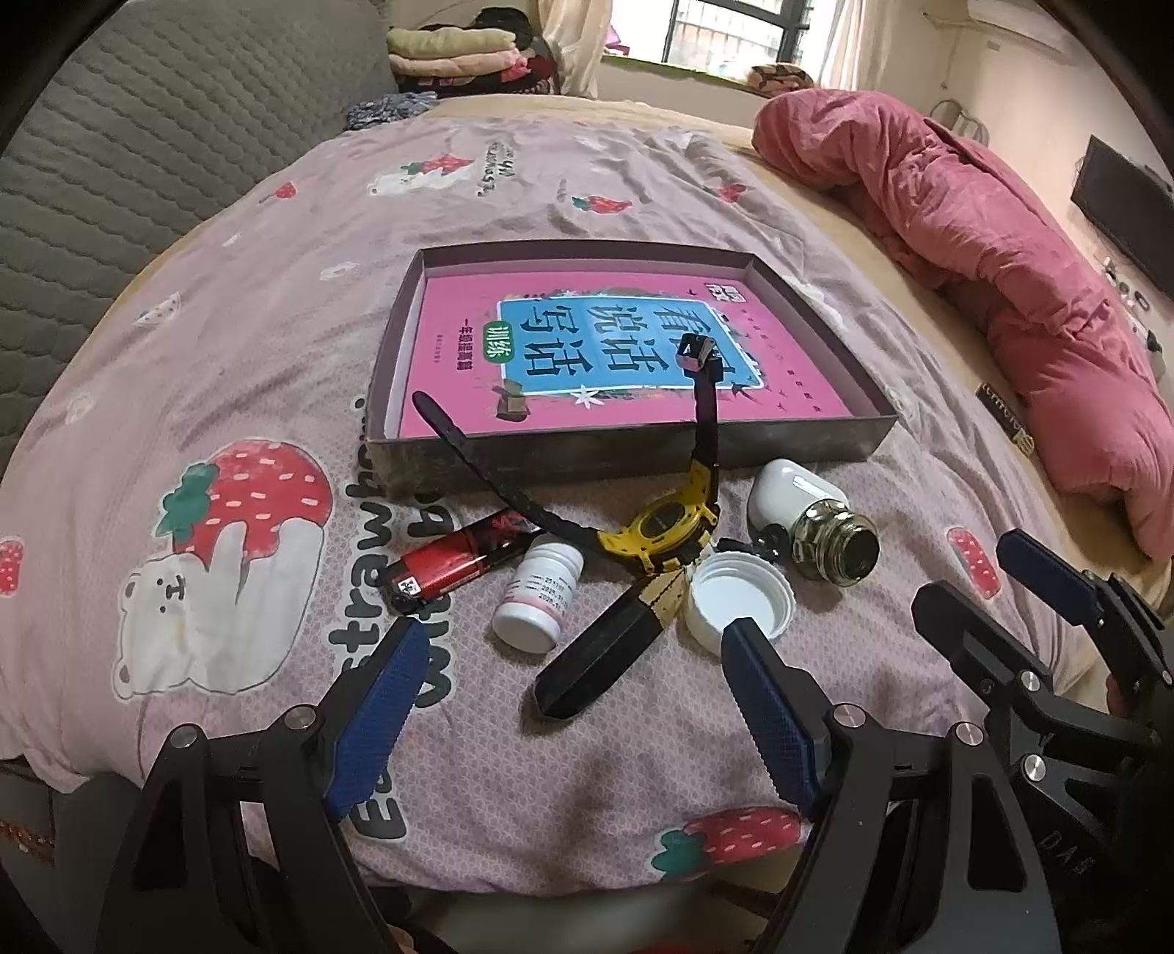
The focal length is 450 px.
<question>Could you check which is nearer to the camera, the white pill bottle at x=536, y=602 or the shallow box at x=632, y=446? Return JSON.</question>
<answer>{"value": "white pill bottle"}</answer>
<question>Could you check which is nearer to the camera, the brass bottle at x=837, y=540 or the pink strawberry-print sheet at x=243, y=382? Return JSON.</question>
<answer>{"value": "brass bottle"}</answer>
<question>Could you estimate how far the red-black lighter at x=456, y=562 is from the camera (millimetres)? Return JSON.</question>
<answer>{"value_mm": 192}</answer>
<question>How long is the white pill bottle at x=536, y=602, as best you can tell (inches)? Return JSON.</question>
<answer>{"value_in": 1.9}</answer>
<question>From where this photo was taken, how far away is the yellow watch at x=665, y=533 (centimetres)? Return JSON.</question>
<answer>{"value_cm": 20.4}</answer>
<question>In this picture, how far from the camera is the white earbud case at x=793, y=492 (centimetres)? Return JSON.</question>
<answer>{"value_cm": 22.0}</answer>
